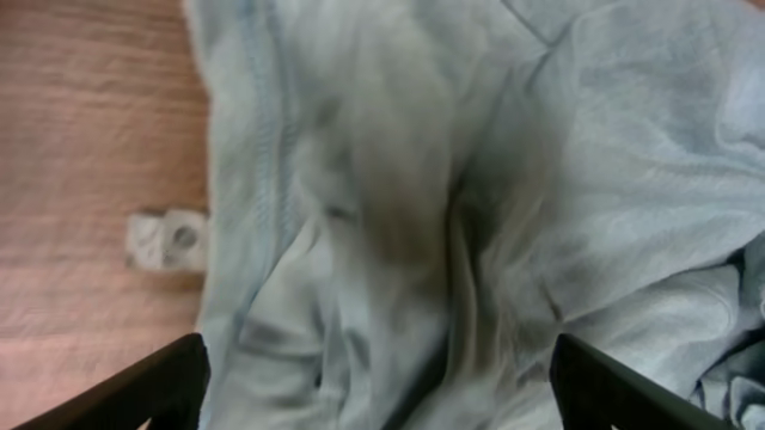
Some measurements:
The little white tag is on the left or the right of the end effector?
left
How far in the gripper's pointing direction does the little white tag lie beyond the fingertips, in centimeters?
~2.2 cm
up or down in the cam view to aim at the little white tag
up
